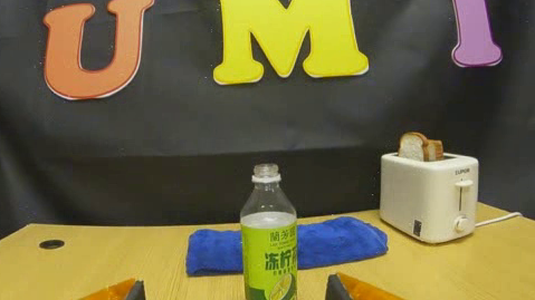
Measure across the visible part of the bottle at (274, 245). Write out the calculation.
Physical span ≈ 5.4 cm
Opposite edges: (241, 245), (296, 245)
Span in the image = 296 - 241 = 55 px
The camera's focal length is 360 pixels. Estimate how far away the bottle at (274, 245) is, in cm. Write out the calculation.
Depth = focal length × physical span / span in the image = 360 × 5.4 / 55 = 35.3 cm
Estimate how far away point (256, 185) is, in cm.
35.0
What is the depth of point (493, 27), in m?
0.641
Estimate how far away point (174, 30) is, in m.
0.734
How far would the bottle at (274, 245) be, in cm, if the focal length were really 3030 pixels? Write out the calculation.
Depth = focal length × physical span / span in the image = 3030 × 5.4 / 55 = 297.5 cm
